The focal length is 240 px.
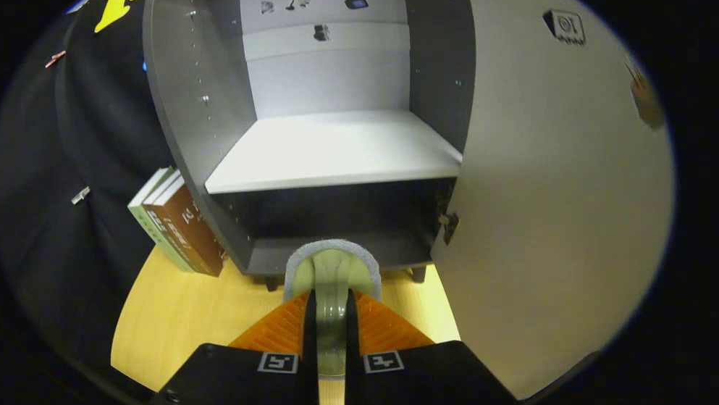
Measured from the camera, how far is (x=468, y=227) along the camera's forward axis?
0.286 meters

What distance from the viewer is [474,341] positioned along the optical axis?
24.4 cm

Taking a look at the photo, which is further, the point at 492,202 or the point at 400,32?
the point at 400,32

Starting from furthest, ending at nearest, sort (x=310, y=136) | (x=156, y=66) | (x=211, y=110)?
(x=310, y=136)
(x=211, y=110)
(x=156, y=66)

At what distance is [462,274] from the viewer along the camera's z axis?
298 mm

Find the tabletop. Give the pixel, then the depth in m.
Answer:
(183, 314), 0.374 m

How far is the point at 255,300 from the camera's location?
0.435m

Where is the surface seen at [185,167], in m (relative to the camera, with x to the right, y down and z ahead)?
(-0.203, -0.046, 0.223)

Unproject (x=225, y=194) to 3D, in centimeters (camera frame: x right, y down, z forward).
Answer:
(-20.3, -1.2, 32.1)

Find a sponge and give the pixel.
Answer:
(331, 269)

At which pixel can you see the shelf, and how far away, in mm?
[335, 148], 335 mm

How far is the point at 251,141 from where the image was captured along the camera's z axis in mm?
366

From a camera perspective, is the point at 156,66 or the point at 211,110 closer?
the point at 156,66

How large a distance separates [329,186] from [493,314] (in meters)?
0.454

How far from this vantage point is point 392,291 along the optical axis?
0.464m

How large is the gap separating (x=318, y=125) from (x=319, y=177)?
7.43 inches

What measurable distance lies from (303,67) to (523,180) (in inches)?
17.74

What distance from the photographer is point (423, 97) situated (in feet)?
1.317

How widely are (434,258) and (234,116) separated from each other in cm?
44.6

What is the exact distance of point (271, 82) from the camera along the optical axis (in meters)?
0.415

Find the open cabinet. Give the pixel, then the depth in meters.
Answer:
(183, 104), 0.197 meters

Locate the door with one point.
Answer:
(560, 213)
